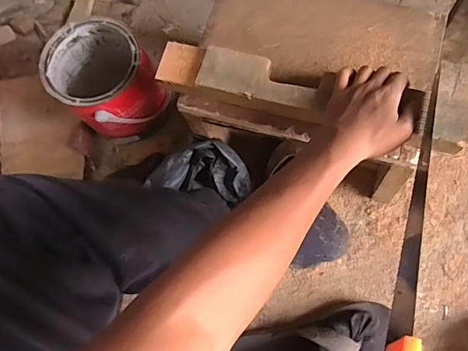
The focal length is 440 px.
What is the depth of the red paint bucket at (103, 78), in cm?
73.6
